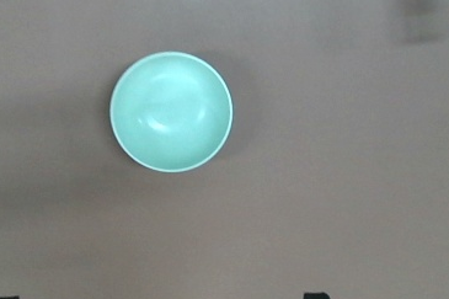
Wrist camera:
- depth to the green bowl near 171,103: 22in
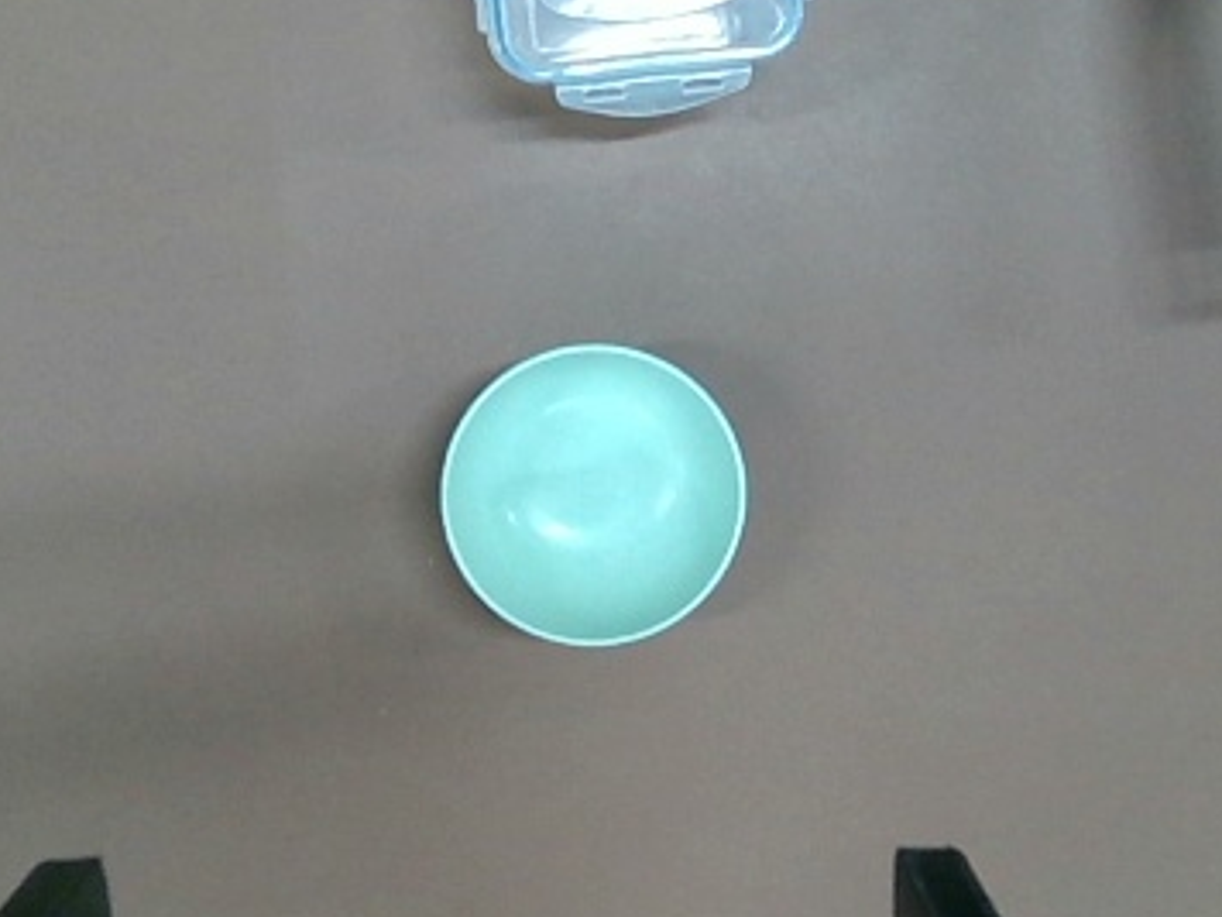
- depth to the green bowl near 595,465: 24in
